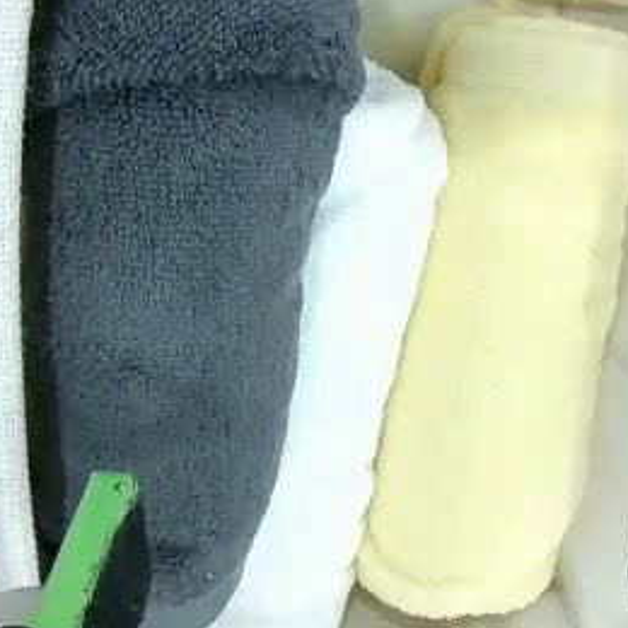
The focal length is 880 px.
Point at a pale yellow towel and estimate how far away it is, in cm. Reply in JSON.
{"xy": [491, 312], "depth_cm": 27.2}
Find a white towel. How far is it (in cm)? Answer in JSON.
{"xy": [324, 411], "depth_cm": 25.9}
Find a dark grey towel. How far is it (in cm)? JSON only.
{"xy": [179, 213], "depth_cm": 17.0}
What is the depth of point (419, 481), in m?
0.28
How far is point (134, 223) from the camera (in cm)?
16.7
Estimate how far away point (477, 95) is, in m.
0.27
